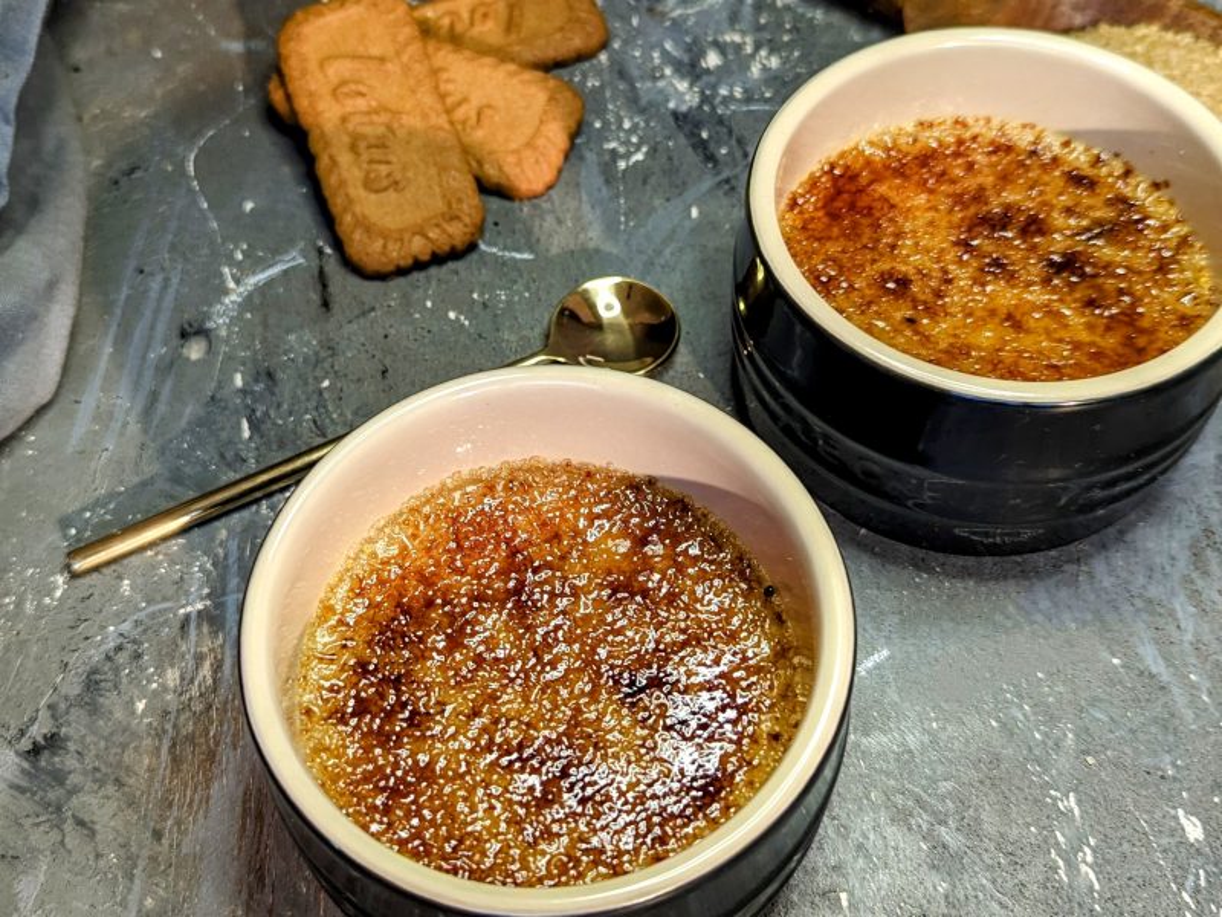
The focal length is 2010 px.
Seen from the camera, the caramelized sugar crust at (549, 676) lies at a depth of 322 mm.
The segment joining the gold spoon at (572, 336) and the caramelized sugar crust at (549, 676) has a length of 90 mm.
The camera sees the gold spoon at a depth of 390 mm.
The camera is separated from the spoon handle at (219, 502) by 369 mm.
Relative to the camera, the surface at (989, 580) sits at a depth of 364 mm.
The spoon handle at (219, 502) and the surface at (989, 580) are 141 mm apart.
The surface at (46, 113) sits 417 mm from the camera.
